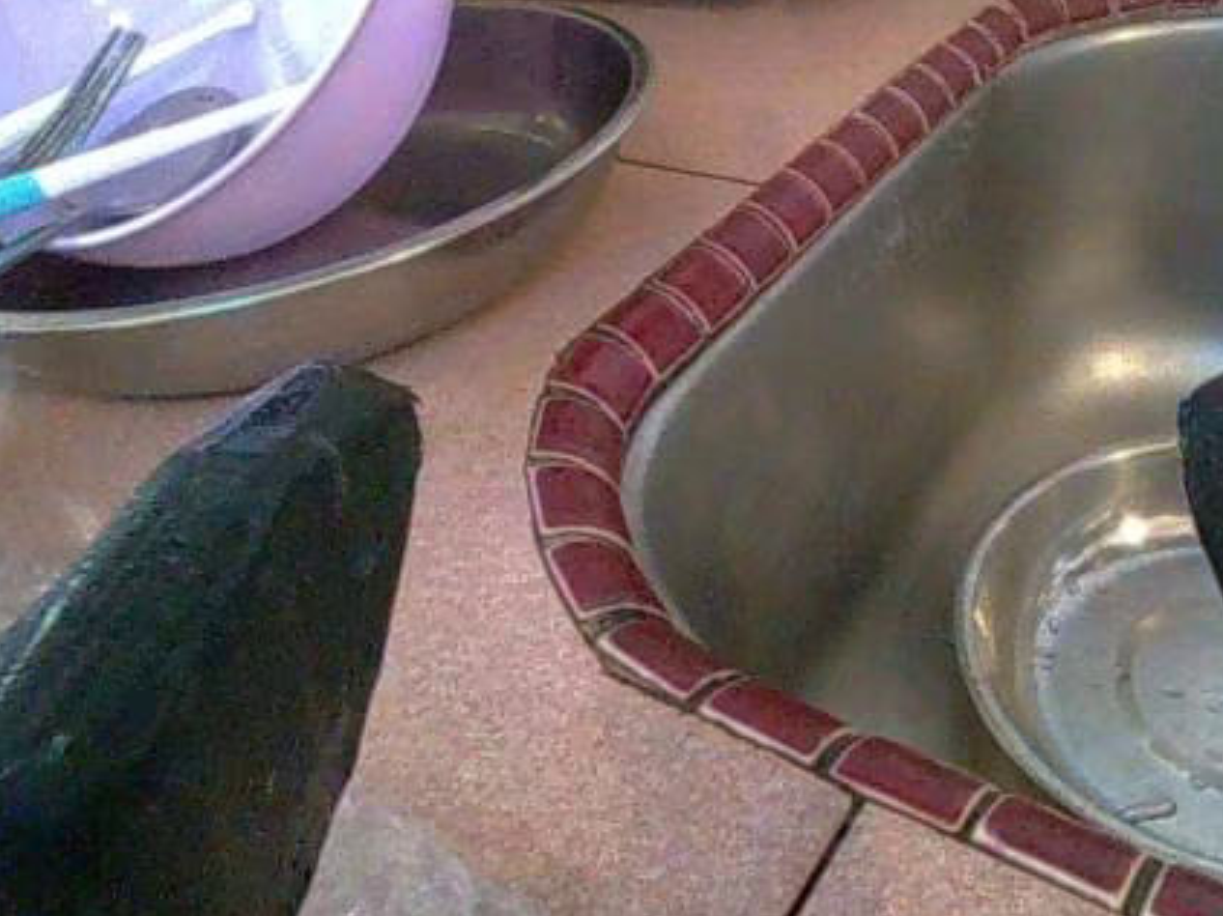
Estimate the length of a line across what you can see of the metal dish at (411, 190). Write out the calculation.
True size ≈ 14.6 cm
Endpoints: (76, 390), (644, 52)
Size in the image = √((644 − 76)² + (390 − 52)²) = 661 px
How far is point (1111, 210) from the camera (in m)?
0.392
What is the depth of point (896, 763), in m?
0.147
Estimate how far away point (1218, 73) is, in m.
0.378
